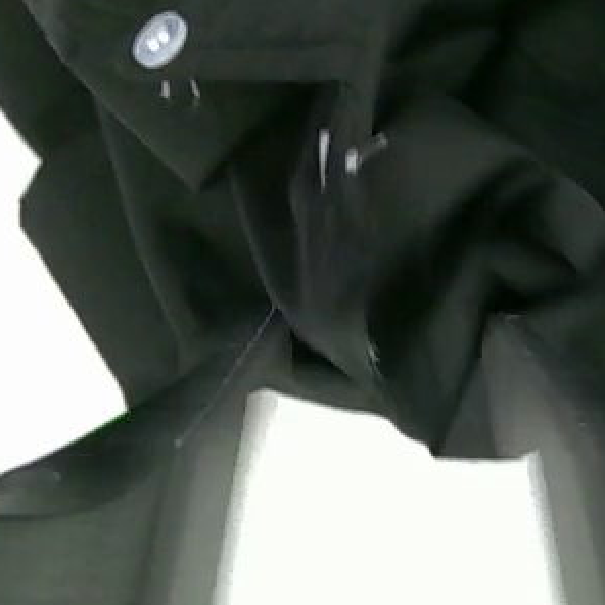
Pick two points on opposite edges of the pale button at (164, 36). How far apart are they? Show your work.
Real size ~ 1.4 cm
Opposite edges: (137, 64), (182, 19)
Size in pixels = sqrt((182 - 137)**2 + (64 - 19)**2) = 64 px
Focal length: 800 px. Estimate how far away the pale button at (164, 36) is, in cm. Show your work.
Depth = focal length * real size / size in pixels = 800 * 1.4 / 64 = 17.5 cm
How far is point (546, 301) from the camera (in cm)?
19.9
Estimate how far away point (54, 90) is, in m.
0.273
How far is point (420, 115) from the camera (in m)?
0.204
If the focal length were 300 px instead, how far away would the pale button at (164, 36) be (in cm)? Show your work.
Depth = focal length * real size / size in pixels = 300 * 1.4 / 64 = 6.6 cm
